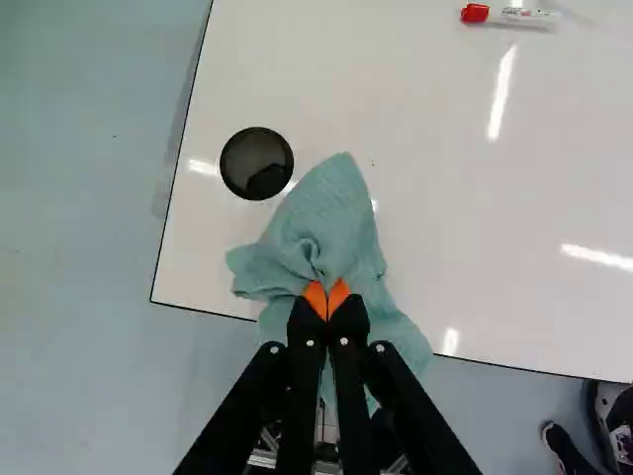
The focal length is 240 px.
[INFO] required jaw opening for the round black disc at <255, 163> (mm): 90
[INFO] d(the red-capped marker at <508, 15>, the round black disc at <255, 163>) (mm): 356
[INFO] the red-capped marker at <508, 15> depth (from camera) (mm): 274
